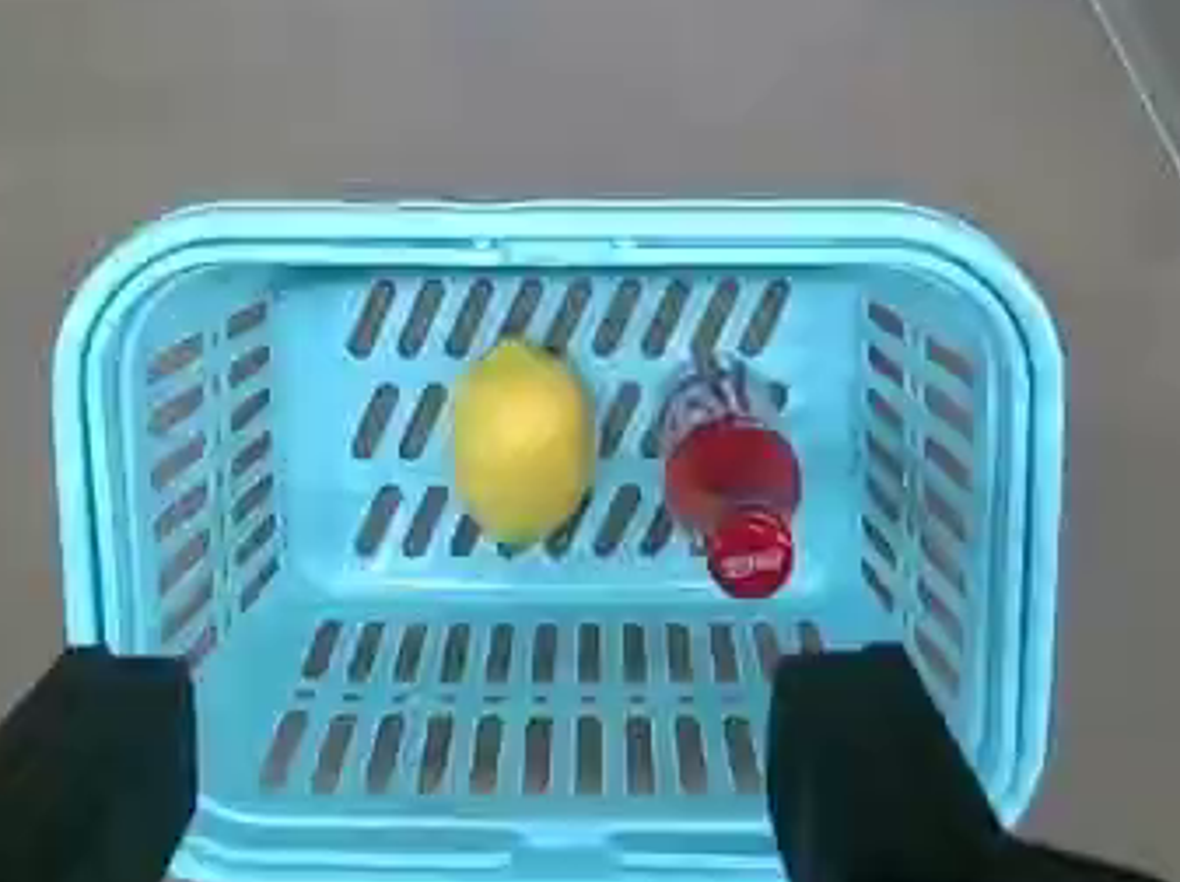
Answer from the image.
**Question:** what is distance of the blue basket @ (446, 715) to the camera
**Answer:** The blue basket @ (446, 715) sits about 0.532 m away.

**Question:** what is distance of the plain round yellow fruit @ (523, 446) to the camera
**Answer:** The plain round yellow fruit @ (523, 446) sits about 0.554 m away.

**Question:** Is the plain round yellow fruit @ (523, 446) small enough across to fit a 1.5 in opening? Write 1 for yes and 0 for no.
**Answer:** 0

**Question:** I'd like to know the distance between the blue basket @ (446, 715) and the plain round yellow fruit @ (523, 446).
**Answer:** Straight line: 0.110 m.

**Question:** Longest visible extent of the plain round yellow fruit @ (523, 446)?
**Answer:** I'd say 0.084 m.

